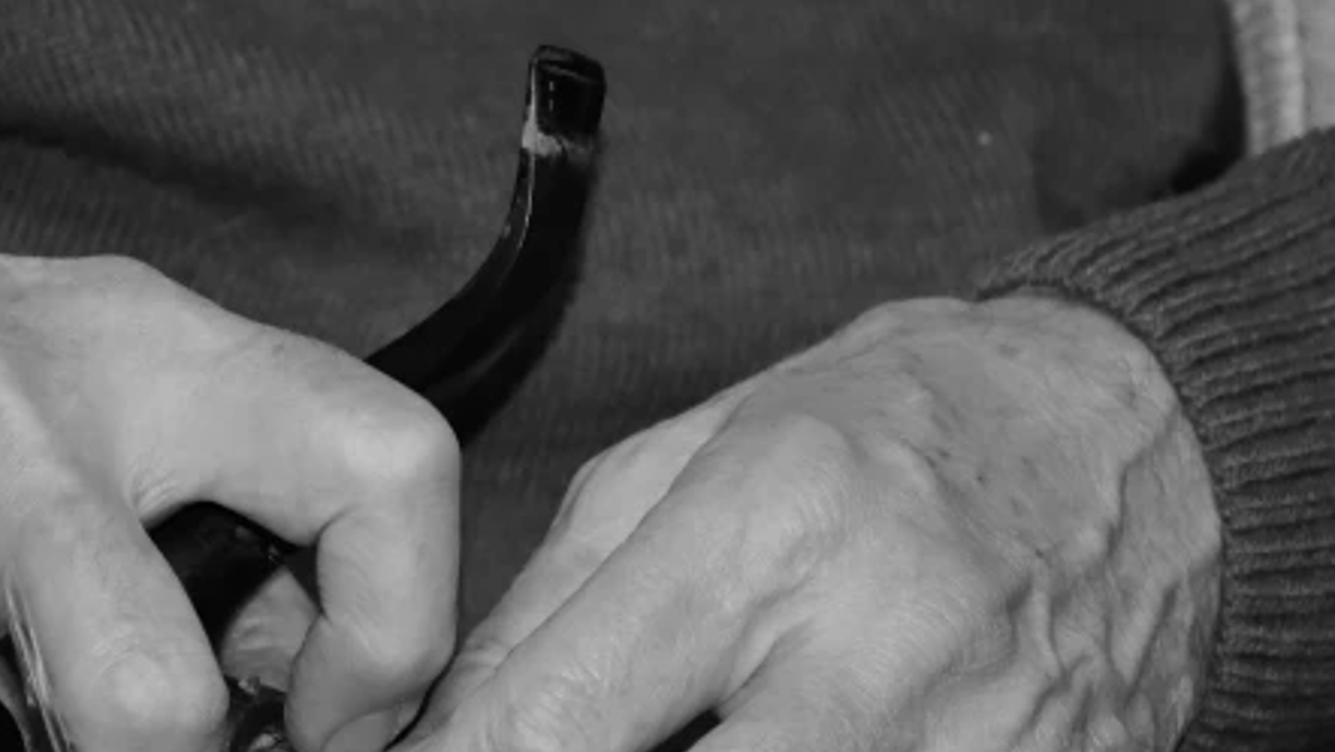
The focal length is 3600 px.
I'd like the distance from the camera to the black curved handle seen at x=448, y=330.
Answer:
20.2 in
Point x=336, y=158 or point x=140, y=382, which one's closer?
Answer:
point x=140, y=382
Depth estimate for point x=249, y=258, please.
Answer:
23.4 in
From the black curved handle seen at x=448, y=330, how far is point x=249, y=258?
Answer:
3.5 in
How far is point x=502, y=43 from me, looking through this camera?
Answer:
23.5 in
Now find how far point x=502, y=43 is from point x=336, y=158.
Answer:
1.4 in
